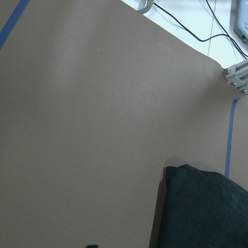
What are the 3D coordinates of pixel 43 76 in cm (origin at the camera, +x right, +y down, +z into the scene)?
(-10.3, -6.1, 31.1)

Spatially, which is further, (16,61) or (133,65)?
(133,65)

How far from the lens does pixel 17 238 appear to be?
0.829ft

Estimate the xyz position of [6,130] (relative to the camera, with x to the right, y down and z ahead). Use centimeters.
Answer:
(-13.2, 0.7, 27.5)

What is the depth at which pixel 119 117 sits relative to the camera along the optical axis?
34.6 centimetres

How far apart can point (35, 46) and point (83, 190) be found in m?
0.195

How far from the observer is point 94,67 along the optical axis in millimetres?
349

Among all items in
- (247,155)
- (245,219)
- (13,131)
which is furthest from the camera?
(247,155)

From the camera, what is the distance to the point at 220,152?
16.63 inches

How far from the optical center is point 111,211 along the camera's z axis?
1.003 feet

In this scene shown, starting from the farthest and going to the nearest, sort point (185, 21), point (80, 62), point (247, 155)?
1. point (185, 21)
2. point (247, 155)
3. point (80, 62)

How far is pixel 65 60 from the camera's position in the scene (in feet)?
1.085

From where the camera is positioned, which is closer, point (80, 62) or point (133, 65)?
point (80, 62)

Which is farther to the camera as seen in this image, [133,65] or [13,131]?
[133,65]

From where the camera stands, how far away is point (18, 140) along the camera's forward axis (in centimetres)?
27.8

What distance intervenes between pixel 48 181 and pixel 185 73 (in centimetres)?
29.5

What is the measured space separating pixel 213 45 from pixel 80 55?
46.3cm

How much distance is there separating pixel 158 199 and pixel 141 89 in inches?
6.63

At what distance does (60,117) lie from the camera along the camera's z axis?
1.007ft

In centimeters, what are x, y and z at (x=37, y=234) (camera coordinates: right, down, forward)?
(-9.3, 12.0, 26.2)

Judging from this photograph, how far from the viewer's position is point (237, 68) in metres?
0.459

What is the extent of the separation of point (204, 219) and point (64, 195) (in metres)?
0.203

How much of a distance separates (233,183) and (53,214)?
0.281 m
